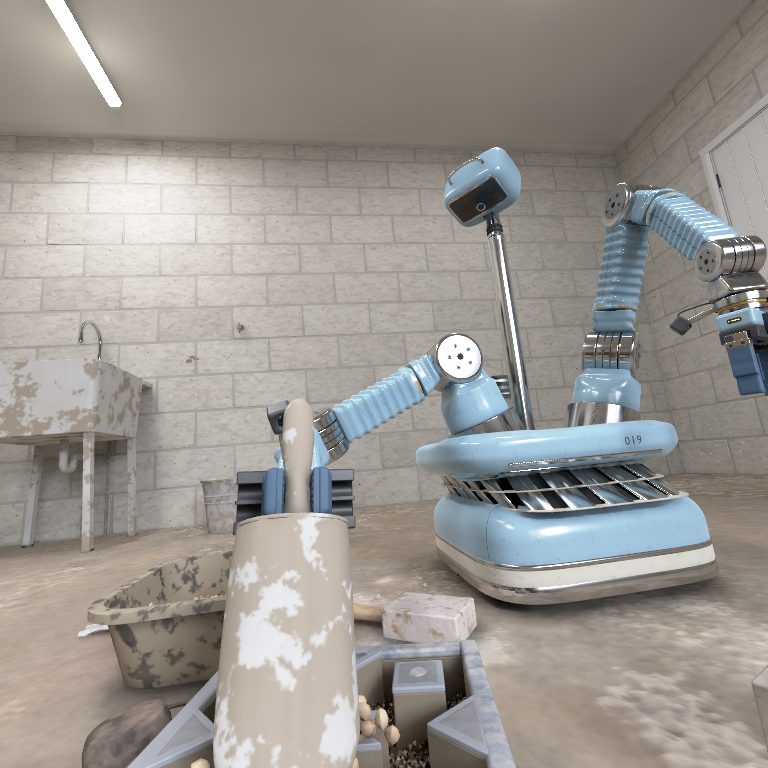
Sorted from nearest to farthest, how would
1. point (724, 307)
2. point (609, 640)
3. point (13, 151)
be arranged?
1. point (609, 640)
2. point (724, 307)
3. point (13, 151)

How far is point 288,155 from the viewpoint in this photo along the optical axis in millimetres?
2889

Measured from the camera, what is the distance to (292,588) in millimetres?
213

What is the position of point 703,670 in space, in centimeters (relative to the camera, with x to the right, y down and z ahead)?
(37.4, 33.5, 46.5)

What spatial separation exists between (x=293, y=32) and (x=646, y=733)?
9.729 feet

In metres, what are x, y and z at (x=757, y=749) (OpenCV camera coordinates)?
(0.322, 0.316, 0.343)

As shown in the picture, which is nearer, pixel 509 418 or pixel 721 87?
pixel 509 418

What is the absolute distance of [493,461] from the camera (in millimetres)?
740

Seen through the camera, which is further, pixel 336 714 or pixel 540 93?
pixel 540 93

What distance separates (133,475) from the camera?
7.147ft

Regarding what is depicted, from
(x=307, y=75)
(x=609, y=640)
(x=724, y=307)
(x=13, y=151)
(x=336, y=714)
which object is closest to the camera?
(x=336, y=714)

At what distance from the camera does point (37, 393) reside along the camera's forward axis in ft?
5.895

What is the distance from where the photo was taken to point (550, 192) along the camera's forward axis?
314.1 centimetres

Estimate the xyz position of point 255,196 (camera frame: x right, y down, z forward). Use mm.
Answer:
(-900, -1314, 2787)

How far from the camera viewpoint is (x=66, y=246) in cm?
253.9

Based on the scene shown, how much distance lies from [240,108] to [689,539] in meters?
3.163

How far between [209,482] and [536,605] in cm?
167.3

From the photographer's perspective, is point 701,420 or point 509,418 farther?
point 701,420

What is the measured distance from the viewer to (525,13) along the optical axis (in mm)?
2176

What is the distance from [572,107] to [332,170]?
5.757 feet

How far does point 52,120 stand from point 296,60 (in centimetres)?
164.9

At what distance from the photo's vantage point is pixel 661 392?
2.915m

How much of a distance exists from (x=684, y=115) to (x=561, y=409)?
2125 mm
